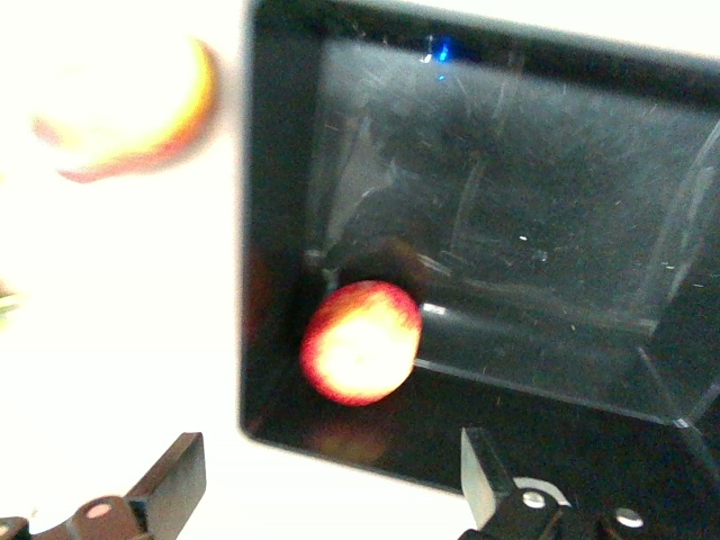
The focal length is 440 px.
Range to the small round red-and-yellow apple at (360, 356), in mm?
266 millimeters.
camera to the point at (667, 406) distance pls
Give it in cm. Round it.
30 centimeters.
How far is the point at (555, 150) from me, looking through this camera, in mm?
252 millimeters.
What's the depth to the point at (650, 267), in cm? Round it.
28 centimeters.
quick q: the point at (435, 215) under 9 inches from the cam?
No.
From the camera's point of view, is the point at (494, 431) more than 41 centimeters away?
No.
